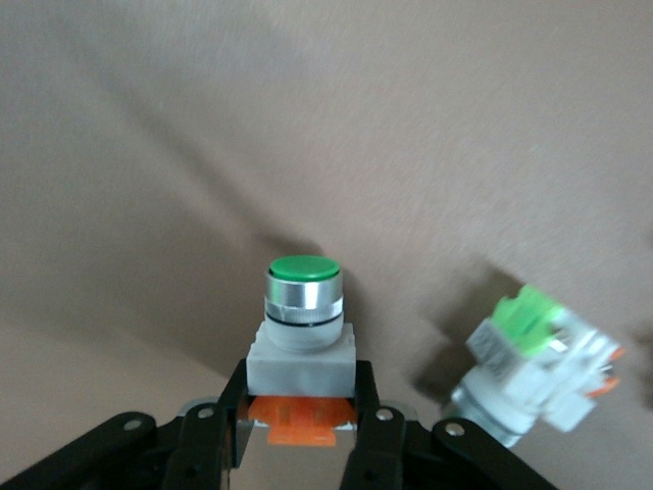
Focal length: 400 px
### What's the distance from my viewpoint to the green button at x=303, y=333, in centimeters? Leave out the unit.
13.0

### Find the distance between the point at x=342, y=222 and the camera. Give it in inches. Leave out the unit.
6.0

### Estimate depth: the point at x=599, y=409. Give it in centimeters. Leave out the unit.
17.3

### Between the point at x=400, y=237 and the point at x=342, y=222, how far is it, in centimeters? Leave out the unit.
2.3

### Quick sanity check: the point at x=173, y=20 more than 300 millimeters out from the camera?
no

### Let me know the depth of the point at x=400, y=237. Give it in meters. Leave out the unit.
0.154

